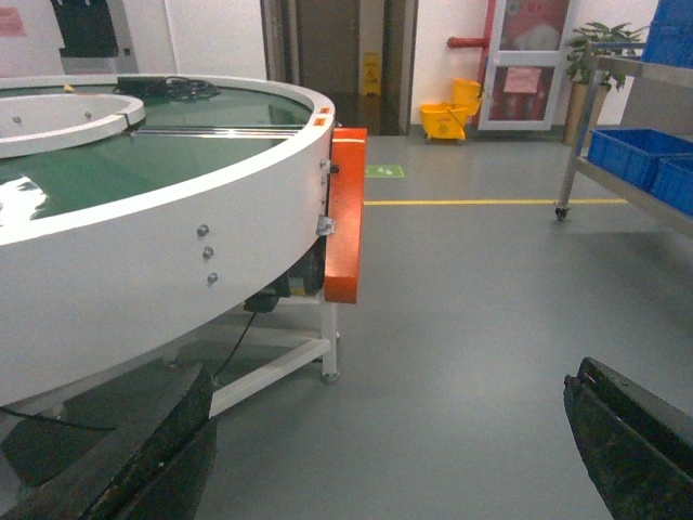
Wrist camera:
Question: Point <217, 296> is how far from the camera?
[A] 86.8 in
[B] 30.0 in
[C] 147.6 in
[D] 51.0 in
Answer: B

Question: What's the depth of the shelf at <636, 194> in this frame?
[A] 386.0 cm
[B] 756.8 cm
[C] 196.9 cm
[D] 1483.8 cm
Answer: C

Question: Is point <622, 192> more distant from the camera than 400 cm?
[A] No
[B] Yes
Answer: A

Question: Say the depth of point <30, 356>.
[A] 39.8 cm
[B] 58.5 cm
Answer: B

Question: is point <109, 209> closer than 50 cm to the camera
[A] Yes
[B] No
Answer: B

